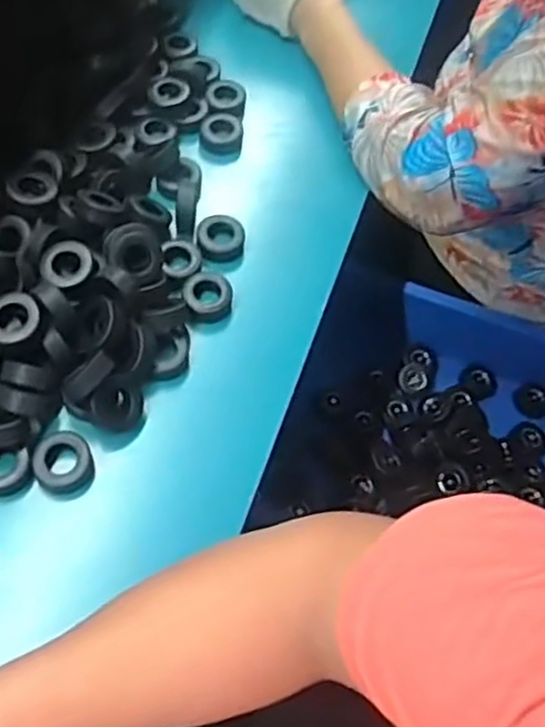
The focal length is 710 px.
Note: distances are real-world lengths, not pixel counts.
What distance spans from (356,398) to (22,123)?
0.45 metres

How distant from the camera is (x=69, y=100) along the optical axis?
0.58 m

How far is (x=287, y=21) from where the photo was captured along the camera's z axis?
694 millimetres

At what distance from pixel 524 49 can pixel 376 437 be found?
415mm

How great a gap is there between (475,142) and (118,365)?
0.31 metres

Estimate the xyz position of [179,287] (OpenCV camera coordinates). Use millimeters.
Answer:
(-71, -59, 534)

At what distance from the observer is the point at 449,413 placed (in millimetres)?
832

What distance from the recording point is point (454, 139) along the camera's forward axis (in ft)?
1.79

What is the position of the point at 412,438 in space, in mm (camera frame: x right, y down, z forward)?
(146, 76, 802)

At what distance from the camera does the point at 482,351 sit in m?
0.89

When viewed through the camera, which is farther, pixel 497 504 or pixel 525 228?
pixel 525 228

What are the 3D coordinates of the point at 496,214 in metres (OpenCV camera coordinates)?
(0.179, -0.123, 0.596)

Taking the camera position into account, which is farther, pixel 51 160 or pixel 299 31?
pixel 299 31

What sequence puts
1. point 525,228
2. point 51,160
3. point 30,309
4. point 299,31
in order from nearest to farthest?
point 30,309
point 51,160
point 299,31
point 525,228

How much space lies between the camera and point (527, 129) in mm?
525

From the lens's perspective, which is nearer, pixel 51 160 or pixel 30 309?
pixel 30 309

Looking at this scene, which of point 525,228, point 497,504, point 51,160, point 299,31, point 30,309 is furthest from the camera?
point 525,228

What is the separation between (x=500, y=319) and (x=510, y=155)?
0.35 m

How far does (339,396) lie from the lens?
2.597ft

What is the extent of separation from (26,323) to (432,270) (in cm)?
52.4

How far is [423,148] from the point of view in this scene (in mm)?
562

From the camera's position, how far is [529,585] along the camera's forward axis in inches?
11.49
